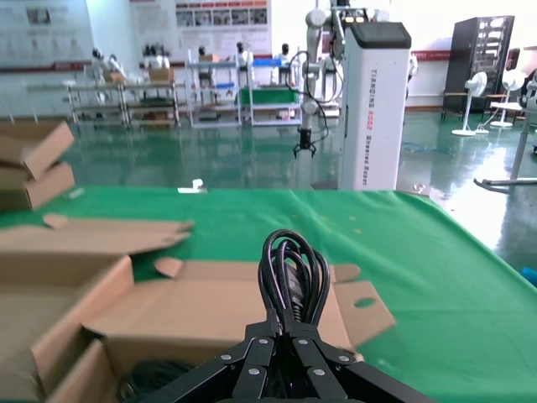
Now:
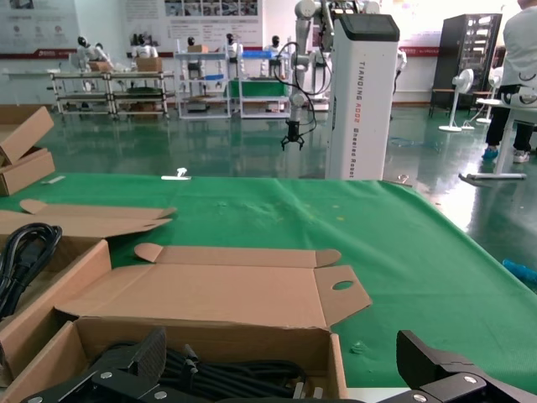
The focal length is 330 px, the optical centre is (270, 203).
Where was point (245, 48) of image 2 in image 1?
[255, 56]
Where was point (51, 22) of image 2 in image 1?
[67, 35]
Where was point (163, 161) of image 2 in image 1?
[175, 169]
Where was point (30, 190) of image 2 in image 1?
[52, 204]
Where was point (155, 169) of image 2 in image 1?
[168, 177]
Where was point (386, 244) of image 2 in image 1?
[405, 258]
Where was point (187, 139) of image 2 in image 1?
[199, 147]
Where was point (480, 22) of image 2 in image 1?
[492, 24]
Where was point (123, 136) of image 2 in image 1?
[136, 145]
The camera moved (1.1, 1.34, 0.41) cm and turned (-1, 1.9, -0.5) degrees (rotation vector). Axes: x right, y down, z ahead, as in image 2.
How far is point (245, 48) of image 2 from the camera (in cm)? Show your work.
Match in image 1: (255, 56)
Lens distortion: small
Corrected for the turn = (255, 56) rotated by (1, -1.9, 0.5) degrees = (245, 49)
Disparity in y = 49 - 48 = 1 px, too small to triangulate
Depth ~ 632.9 cm
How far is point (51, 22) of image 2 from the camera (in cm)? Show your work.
Match in image 1: (67, 35)
Lens distortion: small
Corrected for the turn = (67, 35) rotated by (1, -1.9, 0.5) degrees = (51, 22)
Disparity in x = 51 - 51 = 0 px, too small to triangulate
Depth ~ 600.4 cm
